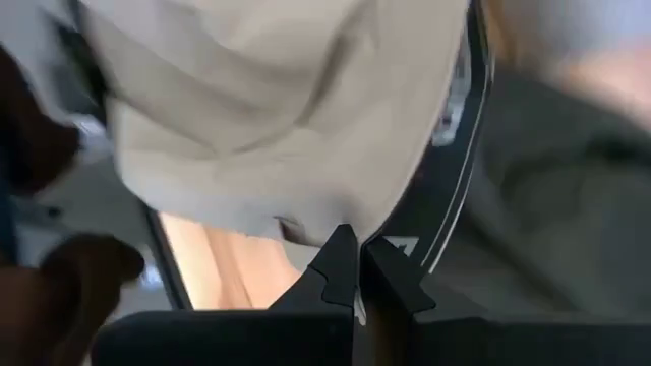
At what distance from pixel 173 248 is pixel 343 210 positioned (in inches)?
9.91

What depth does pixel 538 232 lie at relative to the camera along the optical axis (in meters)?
0.213

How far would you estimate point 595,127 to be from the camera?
0.741 feet

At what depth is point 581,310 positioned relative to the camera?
0.204 meters

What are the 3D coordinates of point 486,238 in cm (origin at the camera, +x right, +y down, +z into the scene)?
(11.4, 3.8, 23.2)

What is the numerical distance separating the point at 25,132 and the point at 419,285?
2.771ft

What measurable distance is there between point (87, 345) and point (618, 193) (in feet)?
2.362

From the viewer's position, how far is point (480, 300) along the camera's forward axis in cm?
22.7

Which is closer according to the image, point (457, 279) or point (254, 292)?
point (457, 279)

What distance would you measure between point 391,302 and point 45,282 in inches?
26.91

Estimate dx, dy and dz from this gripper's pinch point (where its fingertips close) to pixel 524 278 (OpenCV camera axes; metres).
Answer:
(0.123, 0.044, 0.111)

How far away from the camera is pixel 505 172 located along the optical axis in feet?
0.759

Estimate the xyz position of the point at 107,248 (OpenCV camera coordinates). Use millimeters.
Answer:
(-467, 136, 696)

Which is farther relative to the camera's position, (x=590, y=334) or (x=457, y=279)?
(x=457, y=279)

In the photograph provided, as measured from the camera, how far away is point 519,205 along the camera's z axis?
8.74 inches

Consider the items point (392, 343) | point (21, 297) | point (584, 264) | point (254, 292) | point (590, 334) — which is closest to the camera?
point (590, 334)

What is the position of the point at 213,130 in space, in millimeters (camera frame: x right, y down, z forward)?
(-59, -29, 172)

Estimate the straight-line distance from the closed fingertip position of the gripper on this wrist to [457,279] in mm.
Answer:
156

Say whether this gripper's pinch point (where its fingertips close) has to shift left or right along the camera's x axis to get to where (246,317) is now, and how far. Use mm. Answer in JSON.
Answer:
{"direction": "left", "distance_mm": 19}

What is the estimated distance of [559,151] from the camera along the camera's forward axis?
22.7cm

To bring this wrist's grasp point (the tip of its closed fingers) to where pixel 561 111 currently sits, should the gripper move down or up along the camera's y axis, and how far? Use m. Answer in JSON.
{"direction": "up", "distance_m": 0.072}

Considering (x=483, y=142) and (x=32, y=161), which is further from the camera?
(x=32, y=161)

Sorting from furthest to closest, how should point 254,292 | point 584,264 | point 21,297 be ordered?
1. point 21,297
2. point 254,292
3. point 584,264

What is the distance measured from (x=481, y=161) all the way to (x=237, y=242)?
0.224m

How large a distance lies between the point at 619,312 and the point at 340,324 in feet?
0.819

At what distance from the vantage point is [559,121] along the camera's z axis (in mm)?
232

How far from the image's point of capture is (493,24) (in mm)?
323
